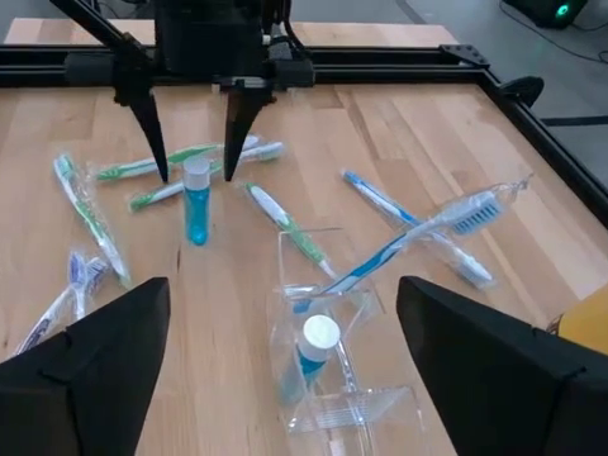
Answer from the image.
Question: Picture this frame reflected across its vertical center line. On which side of the blue toothbrush seen at 403,247, left or right, does the cap seen at 195,171 land?
Answer: right

Question: To line the blue toothbrush seen at 403,247 up horizontally with the cap seen at 195,171 in the image, which way should it slide, right or left?
Answer: left

